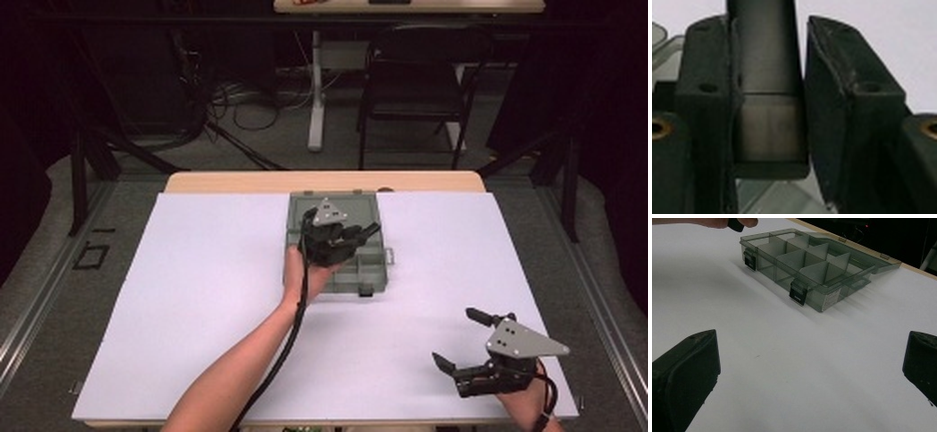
**Question:** What's the depth of the small black block at column 761, row 43 in this frame? [cm]
**Answer:** About 10.3 centimeters

**Question:** What's the as-the-crow-flies distance from the surface at column 752, row 14 to the small black block at column 761, row 43? [cm]
**Answer:** About 0.8 centimeters

**Question:** Could you estimate how far the surface at column 752, row 14 is from the camera? [cm]
**Answer:** About 10.7 centimeters

**Question:** Estimate the true distance between the surface at column 896, row 120 and the surface at column 763, row 49. [cm]
**Answer:** About 3.4 centimeters

**Question:** Camera-to-surface at column 763, row 49 range? [cm]
**Answer:** About 10.2 centimeters

**Question:** How much larger is the depth of the surface at column 659, row 36 than that of the surface at column 805, row 117? [cm]
**Answer:** About 10.8 centimeters

